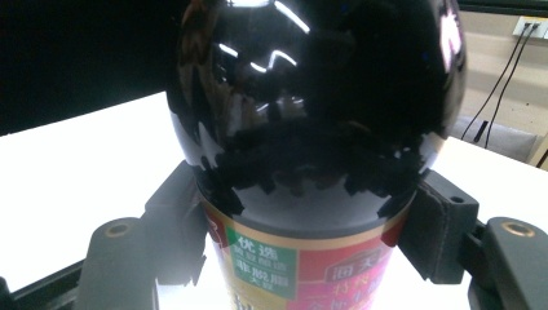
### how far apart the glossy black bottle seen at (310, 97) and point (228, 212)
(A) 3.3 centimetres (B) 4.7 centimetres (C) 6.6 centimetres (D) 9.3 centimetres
(A) 3.3 centimetres

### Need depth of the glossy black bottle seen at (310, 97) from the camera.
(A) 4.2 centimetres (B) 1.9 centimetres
(A) 4.2 centimetres

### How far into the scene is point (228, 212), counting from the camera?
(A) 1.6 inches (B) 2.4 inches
(B) 2.4 inches

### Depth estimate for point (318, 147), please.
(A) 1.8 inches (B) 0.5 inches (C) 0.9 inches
(A) 1.8 inches

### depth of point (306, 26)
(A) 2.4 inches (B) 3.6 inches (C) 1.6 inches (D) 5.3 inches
(C) 1.6 inches

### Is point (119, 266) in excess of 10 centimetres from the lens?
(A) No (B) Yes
(A) No

